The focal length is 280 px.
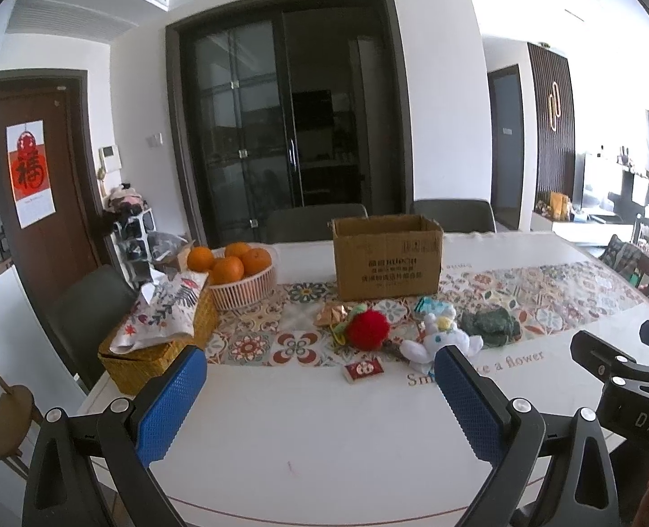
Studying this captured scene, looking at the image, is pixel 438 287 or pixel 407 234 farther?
pixel 438 287

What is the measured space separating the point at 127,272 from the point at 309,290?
6.085ft

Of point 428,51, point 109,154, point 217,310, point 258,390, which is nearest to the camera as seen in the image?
point 258,390

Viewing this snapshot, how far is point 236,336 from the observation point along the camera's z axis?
0.53m

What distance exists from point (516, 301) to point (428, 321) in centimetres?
29.3

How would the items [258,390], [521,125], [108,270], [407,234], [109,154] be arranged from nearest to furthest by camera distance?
1. [258,390]
2. [407,234]
3. [108,270]
4. [109,154]
5. [521,125]

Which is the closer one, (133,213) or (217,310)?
(217,310)

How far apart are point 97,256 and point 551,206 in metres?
4.15

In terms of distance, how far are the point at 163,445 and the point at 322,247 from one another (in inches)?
34.12

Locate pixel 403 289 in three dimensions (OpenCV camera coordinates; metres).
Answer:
(0.175, 0.058, 0.594)

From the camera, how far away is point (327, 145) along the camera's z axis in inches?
77.89

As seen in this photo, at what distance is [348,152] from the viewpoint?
6.639 feet

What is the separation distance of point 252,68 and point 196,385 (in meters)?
1.96

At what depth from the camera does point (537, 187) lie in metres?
2.28

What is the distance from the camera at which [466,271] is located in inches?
26.90

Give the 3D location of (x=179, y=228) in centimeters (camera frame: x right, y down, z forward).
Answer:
(-107.2, -26.3, 184.3)

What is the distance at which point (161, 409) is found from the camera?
7.0cm

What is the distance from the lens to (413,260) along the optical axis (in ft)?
1.84

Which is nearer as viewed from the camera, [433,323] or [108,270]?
[433,323]

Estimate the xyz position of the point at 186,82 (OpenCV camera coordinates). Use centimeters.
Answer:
(-96.7, -129.6, 147.1)

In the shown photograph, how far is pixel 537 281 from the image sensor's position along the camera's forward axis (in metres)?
0.59

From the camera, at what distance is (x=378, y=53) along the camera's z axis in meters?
1.49

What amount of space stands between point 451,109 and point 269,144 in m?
1.21
